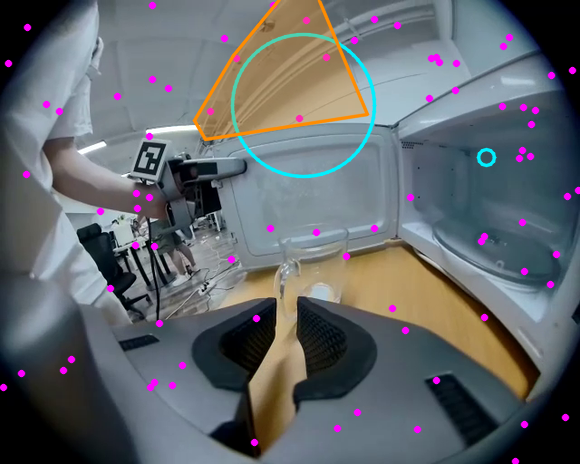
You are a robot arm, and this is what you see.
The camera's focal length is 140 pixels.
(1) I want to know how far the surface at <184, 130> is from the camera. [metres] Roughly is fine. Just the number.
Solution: 2.5
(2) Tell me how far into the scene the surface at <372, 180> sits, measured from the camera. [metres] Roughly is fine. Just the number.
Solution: 0.2
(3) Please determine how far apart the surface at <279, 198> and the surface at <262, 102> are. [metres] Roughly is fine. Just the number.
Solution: 3.0
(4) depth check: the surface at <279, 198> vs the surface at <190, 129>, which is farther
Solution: surface at <190, 129>
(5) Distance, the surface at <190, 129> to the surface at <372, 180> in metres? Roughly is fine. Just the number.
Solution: 4.2
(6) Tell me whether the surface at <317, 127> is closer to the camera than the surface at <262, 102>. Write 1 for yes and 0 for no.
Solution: 1
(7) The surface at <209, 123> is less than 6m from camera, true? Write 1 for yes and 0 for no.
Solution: 1
